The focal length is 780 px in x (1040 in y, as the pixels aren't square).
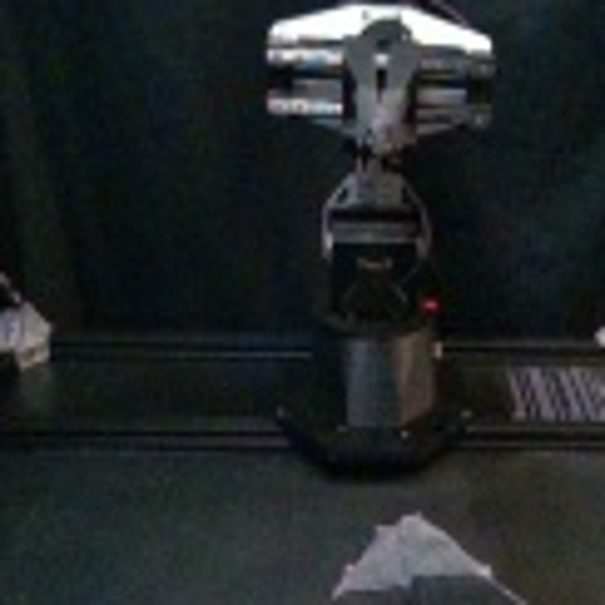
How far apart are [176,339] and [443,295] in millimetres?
339

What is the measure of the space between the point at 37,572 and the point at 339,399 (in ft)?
1.035

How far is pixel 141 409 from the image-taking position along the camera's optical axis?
2.904 ft

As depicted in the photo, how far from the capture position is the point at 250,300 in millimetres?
1005

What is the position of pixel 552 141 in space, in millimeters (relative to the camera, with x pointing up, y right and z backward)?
(146, 303, -939)

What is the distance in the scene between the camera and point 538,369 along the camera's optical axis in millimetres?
946

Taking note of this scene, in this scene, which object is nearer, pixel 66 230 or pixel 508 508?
pixel 508 508

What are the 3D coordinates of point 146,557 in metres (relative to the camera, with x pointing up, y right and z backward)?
(-0.168, -0.136, -0.679)

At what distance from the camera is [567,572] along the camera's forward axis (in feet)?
2.103

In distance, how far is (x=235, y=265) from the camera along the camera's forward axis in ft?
3.264

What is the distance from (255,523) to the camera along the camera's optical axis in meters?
0.715

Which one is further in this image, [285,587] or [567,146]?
[567,146]

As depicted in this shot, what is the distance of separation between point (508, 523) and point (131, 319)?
536mm

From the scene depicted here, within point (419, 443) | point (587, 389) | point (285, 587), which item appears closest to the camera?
point (285, 587)

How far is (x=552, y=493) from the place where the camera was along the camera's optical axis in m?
0.734

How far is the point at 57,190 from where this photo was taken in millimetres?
988

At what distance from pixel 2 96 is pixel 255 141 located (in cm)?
28.4

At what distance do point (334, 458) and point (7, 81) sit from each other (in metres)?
0.503

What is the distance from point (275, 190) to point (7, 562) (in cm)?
45.3

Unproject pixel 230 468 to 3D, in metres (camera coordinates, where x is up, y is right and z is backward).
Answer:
(-0.126, -0.072, -0.785)

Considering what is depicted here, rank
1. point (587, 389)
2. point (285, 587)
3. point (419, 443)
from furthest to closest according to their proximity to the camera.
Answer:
point (587, 389) > point (419, 443) > point (285, 587)

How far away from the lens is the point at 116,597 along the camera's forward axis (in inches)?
25.20

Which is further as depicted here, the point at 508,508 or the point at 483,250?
the point at 483,250
